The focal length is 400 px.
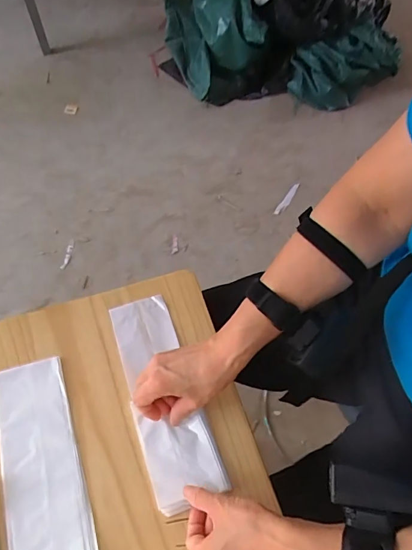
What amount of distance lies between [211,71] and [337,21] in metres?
0.388

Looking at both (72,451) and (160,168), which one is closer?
(72,451)

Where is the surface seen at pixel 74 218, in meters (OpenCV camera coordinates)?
(-0.364, -0.154, 1.104)

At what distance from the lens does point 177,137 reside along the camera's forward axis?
49.34 inches

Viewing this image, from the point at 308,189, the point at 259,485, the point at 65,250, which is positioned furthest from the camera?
the point at 308,189

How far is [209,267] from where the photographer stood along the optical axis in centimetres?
106.9

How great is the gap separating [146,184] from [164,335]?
768 mm

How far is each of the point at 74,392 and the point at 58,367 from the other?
3.7 centimetres

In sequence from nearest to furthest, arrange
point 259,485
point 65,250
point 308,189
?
point 259,485
point 65,250
point 308,189

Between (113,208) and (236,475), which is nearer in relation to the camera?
(236,475)

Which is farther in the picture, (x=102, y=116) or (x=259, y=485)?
(x=102, y=116)

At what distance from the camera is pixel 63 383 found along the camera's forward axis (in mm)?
470

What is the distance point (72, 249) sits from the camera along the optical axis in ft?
3.507

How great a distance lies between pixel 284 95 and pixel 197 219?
0.534 metres

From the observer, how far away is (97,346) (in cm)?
49.6

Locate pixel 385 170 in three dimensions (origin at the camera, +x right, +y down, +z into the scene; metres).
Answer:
(0.146, -0.084, 0.339)

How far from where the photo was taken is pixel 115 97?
1.280 metres

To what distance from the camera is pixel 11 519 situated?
40.2 cm

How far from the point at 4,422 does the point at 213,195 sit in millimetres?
874

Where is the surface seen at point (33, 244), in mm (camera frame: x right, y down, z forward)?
(-467, -82, 1079)

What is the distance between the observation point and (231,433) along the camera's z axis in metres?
0.460

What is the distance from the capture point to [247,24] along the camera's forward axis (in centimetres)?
118.5

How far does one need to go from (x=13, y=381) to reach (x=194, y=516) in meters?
0.257
